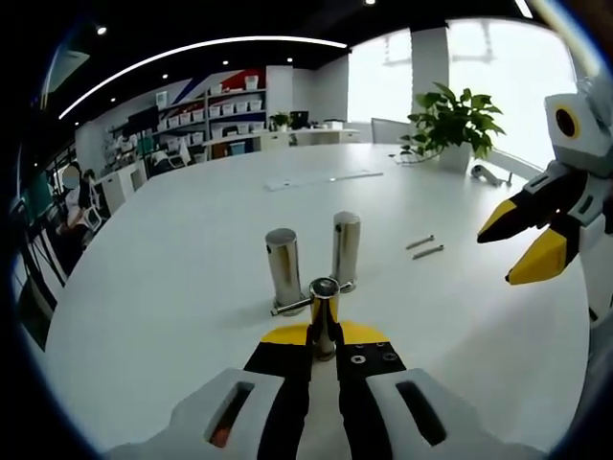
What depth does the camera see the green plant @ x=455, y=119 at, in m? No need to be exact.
0.53 meters
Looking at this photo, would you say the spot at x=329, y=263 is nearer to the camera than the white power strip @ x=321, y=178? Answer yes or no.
yes
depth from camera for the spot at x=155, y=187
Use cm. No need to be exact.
50 centimeters
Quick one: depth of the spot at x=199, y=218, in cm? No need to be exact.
29 centimeters
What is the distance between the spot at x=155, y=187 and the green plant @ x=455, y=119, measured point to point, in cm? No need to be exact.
108 centimeters
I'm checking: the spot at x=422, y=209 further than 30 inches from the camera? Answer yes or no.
no
